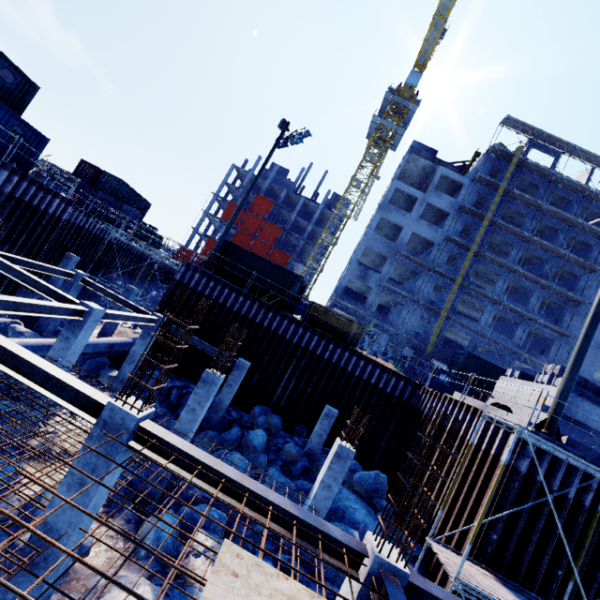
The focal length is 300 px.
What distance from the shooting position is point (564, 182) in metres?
33.9

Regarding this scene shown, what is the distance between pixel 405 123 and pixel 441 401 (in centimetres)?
5165

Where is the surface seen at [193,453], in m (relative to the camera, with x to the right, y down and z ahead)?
(-1.82, 2.63, 5.14)

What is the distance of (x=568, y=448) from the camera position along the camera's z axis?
939 cm

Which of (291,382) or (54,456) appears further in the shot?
(291,382)

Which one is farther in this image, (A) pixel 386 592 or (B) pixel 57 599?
(B) pixel 57 599

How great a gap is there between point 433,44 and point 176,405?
59782mm

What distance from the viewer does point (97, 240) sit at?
27094 mm

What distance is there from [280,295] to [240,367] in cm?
567

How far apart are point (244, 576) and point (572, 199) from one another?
47378 mm

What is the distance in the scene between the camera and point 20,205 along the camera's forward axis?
52.2 ft

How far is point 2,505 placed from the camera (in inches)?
289

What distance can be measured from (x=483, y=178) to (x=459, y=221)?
17.2 ft

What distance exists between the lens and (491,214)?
105 feet

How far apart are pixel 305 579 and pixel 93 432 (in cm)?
804

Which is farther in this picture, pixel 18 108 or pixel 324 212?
pixel 324 212

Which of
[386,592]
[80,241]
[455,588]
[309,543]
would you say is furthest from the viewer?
[80,241]

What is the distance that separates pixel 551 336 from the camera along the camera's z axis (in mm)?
32781

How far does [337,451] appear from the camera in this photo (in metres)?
9.65

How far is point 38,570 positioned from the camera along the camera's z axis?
477 centimetres

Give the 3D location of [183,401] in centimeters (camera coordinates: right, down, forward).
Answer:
(-599, 522, 1540)

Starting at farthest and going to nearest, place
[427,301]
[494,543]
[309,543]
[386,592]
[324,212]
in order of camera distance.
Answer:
[324,212]
[427,301]
[494,543]
[309,543]
[386,592]

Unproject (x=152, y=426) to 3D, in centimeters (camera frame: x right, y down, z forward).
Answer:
(-261, 223, 530)
